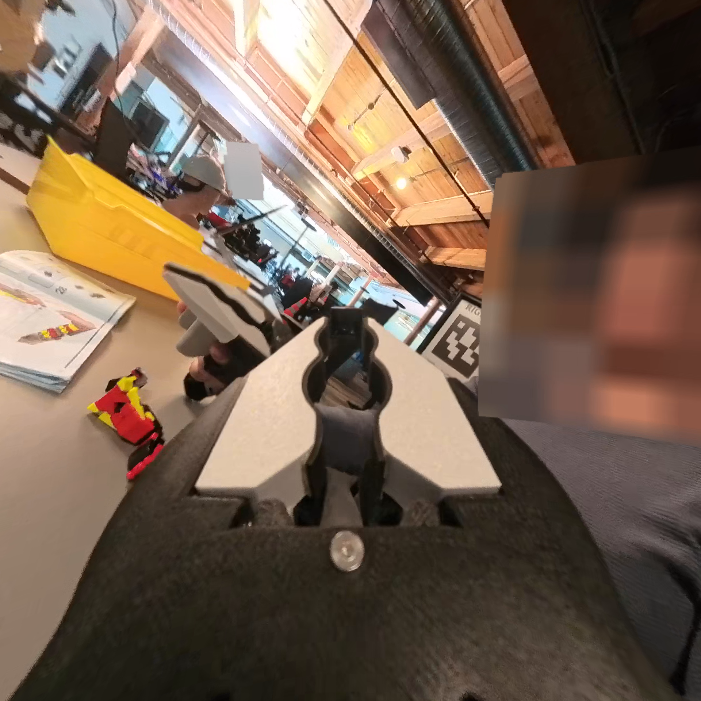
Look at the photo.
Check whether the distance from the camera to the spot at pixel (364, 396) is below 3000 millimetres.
no
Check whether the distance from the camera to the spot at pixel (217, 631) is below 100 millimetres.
yes
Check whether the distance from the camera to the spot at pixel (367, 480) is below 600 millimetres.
yes
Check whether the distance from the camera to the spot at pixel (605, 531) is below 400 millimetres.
yes
